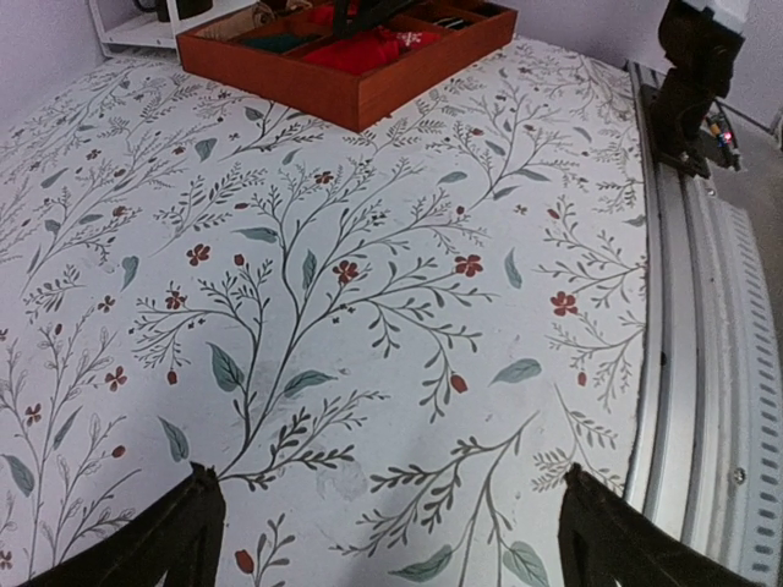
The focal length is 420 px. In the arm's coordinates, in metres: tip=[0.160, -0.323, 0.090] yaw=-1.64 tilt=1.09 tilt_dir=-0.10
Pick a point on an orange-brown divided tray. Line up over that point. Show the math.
Orange-brown divided tray: at (349, 100)
Spot straight below the gripper: (377, 524)
Offset right in the image: about -0.029 m
Offset up in the image: about 0.290 m
Image right, in the arm's axes = (cos(yaw), sin(yaw)) = (cos(-1.64), sin(-1.64)) = (-0.069, -0.998)
Image up, in the arm's axes = (-sin(yaw), cos(yaw)) = (0.998, -0.069)
Move = offset right * image right + offset up * image up = -0.029 * (-0.069, -0.998) + 0.290 * (0.998, -0.069) = (0.291, 0.009) m
Goal = tip + move = (0.160, -0.323) + (0.291, 0.009) = (0.451, -0.314) m
Distance to move = sqrt(0.291^2 + 0.009^2) = 0.291 m
Lined up to begin with (within 0.02 m)? 0.291 >= 0.02, so no
